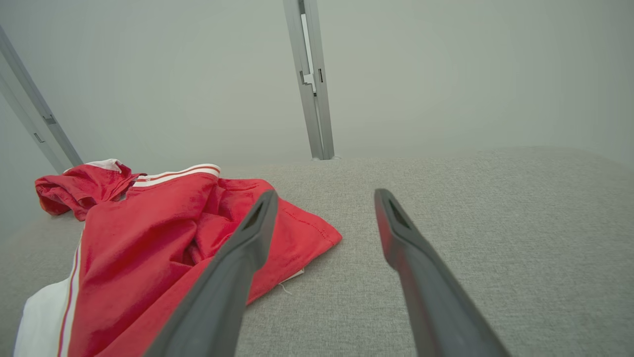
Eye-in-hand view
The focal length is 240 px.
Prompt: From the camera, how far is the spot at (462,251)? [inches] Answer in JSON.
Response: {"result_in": 9.2}

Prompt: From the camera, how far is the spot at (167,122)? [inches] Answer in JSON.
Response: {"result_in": 32.2}

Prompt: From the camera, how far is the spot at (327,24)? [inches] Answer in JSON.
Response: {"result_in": 23.8}

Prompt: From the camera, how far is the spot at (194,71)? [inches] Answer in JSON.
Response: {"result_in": 28.2}

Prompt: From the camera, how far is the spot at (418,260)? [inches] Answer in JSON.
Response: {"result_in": 2.8}

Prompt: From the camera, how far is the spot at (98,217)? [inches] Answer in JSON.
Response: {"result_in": 10.2}

